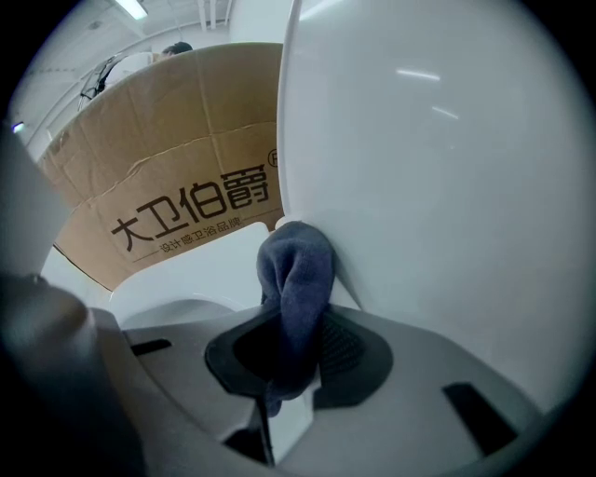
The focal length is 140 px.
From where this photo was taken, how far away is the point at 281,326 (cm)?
7.0
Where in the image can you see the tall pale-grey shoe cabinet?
Not in frame
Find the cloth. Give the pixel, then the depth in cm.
296,271, 8.1 cm
